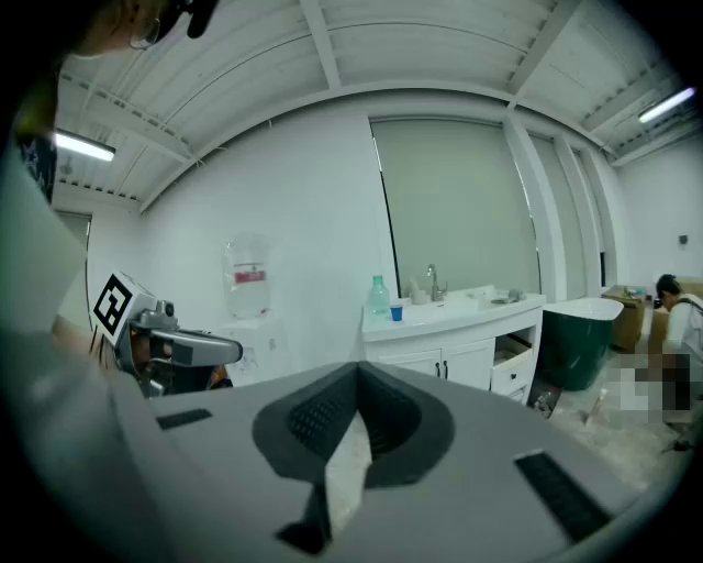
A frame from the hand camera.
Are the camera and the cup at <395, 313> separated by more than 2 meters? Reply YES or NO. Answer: NO
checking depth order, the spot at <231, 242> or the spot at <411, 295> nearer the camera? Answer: The spot at <231, 242> is the nearer one.
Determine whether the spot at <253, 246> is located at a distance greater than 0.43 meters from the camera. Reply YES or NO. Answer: YES
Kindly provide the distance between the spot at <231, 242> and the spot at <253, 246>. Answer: Around 0.130 meters.
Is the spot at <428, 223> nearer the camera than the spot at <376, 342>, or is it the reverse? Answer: The spot at <376, 342> is closer to the camera.
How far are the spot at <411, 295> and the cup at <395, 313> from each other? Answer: Best guess: 0.323 meters.
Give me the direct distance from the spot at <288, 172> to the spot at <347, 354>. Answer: About 1.604 meters.
